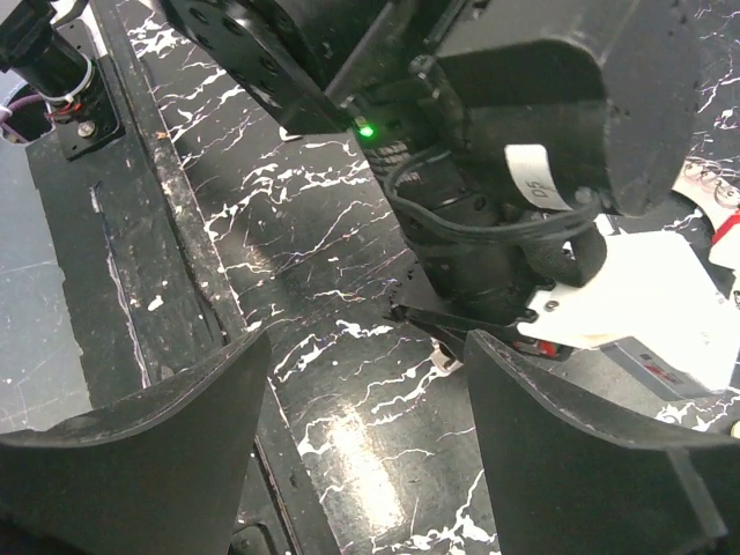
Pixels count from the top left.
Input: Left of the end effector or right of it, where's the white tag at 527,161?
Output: Right, that's it.
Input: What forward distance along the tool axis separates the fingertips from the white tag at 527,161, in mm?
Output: Roughly 31 mm.
